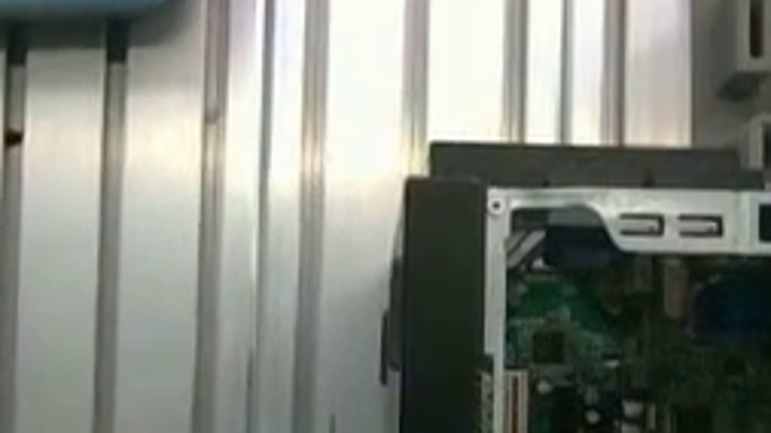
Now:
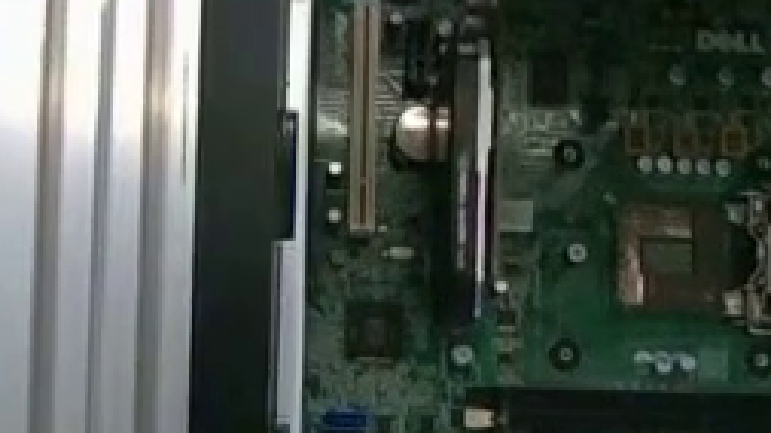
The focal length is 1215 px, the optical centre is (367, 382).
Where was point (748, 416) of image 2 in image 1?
out of view
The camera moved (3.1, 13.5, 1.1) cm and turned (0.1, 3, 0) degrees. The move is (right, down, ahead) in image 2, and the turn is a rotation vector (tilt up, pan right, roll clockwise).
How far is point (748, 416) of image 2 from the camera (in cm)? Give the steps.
In image 1: out of view, so can't triangulate
Depth ~ 44.9 cm
